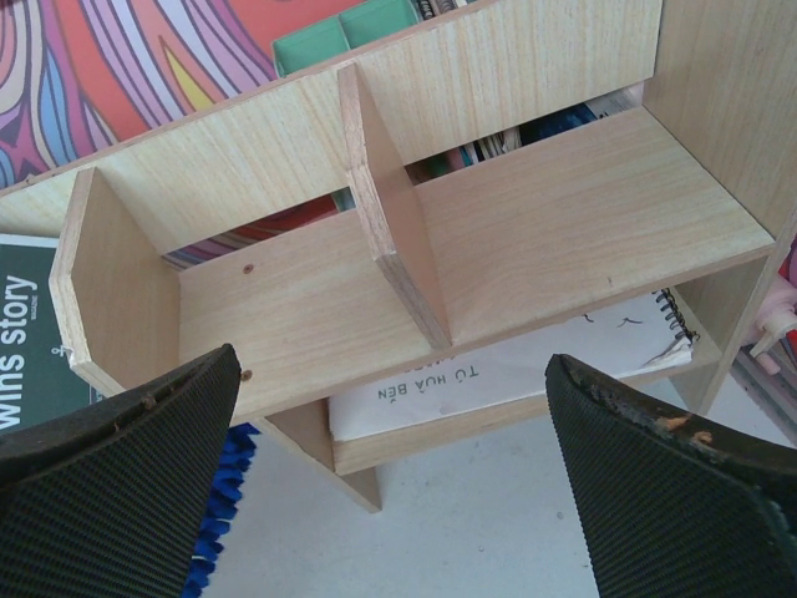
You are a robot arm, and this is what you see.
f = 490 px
[INFO] Euclidean distance to the upright divider @ (392, 237) from fingertips: 8.8 cm.
[INFO] the spiral notebook @ (523, 368) left/right from fingers: Right: 9.9 cm.
[INFO] jaw tips to the spiral notebook @ (523, 368) forward along the gripper's axis: 12.6 cm.
